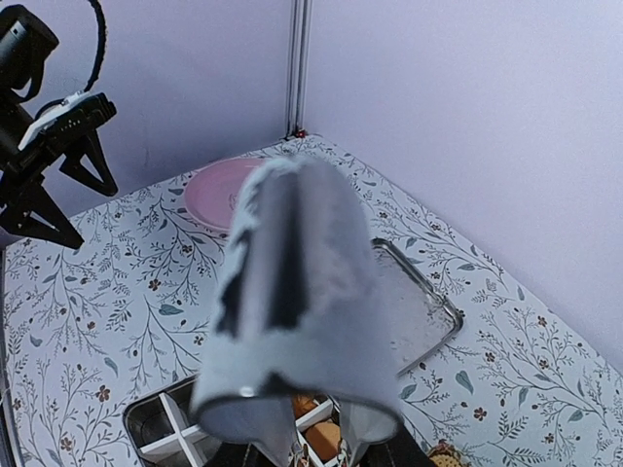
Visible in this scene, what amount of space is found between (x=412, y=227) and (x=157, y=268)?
0.401 metres

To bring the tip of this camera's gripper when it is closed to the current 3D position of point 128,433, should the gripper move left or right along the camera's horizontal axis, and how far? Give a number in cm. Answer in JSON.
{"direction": "left", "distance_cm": 16.1}

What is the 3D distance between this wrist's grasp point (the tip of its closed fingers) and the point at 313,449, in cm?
21.5

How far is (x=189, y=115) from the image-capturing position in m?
0.601

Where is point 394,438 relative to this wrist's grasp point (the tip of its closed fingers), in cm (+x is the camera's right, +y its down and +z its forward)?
(1.7, -0.5, -3.0)

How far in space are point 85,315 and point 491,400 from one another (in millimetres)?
518

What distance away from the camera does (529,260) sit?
0.445m

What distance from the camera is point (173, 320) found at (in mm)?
373

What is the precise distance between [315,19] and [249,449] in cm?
72.3

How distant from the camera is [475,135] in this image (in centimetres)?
45.1

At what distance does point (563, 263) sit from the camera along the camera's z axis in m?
0.396

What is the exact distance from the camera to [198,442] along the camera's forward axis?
0.812 ft

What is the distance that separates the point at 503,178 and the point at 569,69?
0.193 meters

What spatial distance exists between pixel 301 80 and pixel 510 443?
2.503 feet

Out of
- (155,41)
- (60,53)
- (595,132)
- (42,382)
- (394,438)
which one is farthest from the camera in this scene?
(155,41)

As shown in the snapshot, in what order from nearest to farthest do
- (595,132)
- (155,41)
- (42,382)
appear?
(42,382) < (595,132) < (155,41)

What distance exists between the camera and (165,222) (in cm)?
49.7

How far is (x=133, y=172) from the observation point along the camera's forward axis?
1.928 feet

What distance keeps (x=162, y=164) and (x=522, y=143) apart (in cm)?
64.3

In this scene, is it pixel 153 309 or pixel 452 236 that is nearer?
pixel 153 309

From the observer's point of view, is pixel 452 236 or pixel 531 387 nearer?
pixel 531 387

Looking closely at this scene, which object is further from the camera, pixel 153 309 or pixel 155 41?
pixel 155 41

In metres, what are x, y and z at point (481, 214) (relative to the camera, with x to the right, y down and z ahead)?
(0.275, -0.027, 0.494)

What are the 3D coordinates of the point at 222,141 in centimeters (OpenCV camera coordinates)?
(-19.5, -19.4, 68.3)

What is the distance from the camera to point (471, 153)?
468mm

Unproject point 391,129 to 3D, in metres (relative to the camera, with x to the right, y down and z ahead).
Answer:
(0.145, -0.186, 0.579)

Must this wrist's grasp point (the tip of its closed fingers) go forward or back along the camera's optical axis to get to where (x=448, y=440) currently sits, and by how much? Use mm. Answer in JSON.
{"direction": "forward", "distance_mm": 192}
